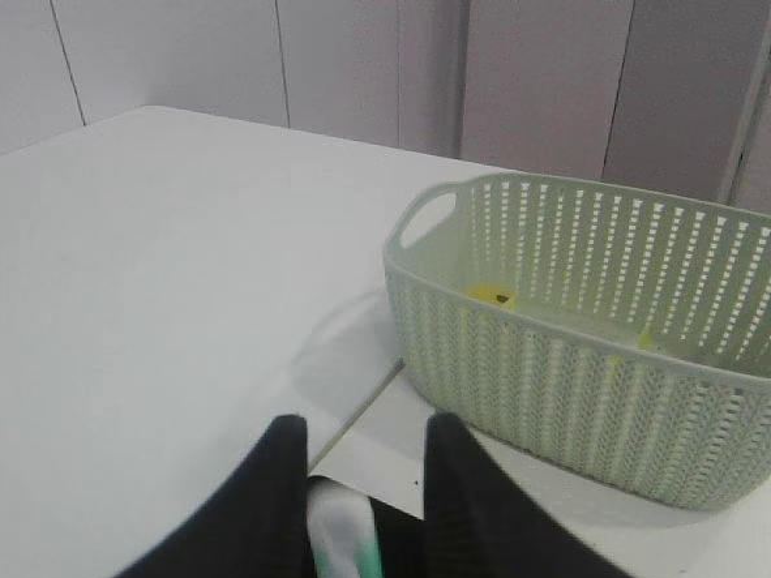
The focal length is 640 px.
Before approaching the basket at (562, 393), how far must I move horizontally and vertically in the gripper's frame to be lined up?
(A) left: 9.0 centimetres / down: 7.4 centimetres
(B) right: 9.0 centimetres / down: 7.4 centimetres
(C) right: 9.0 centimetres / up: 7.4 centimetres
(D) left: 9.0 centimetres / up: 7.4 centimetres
(B)
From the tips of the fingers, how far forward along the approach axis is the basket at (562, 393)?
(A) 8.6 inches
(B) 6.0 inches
(B)
